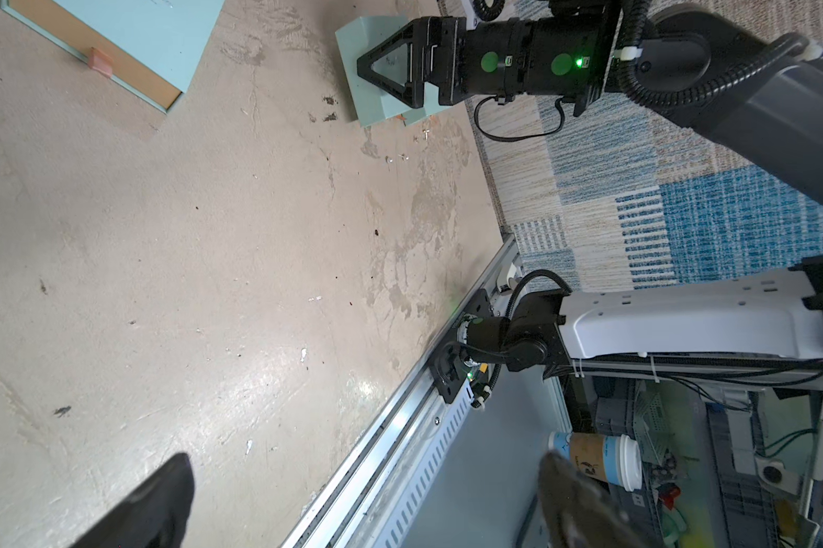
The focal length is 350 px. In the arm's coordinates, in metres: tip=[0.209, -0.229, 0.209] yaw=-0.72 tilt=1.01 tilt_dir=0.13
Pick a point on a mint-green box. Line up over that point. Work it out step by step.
Mint-green box: pixel (379, 109)
Where the gripper would land: (153, 399)
Offset right in the image ≈ 0.169 m
Offset up in the image ≈ 0.258 m
Image right, in the arm's axes = (cos(yaw), sin(yaw)) = (cos(-0.72), sin(-0.72)) = (0.752, -0.659)
Image up, in the arm's axes = (-sin(yaw), cos(yaw)) = (0.659, 0.752)
Move = offset right × image right + offset up × image up = 0.169 × (0.752, -0.659) + 0.258 × (0.659, 0.752) = (0.297, 0.083) m
New position = tip + move = (0.209, -0.229) + (0.297, 0.083) = (0.506, -0.146) m
Length of the move = √(0.297² + 0.083²) = 0.308 m
Already lined up (within 0.02 m)? 0.308 ≥ 0.02, so no
